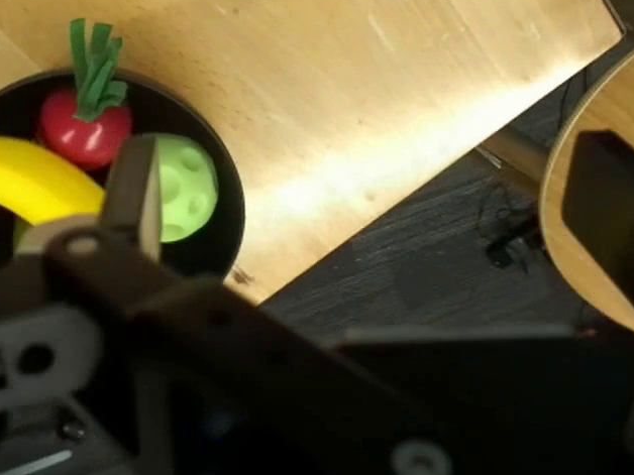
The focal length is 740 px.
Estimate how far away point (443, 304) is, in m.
1.617
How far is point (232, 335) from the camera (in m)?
0.085
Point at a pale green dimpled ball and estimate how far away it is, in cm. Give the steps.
Location: (186, 167)
Edge pixels: (184, 137), (191, 234)
Span in the image = sqrt((191 - 184)^2 + (234 - 137)^2) = 97 px
Physical span ≈ 5.5 cm
Depth = focal length * physical span / span in the image = 740 * 5.5 / 97 = 42.0 cm
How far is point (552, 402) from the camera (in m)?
0.083
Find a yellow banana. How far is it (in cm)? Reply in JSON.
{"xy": [1, 167], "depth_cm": 36.6}
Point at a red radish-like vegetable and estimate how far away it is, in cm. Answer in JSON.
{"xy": [82, 127], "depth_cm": 38.7}
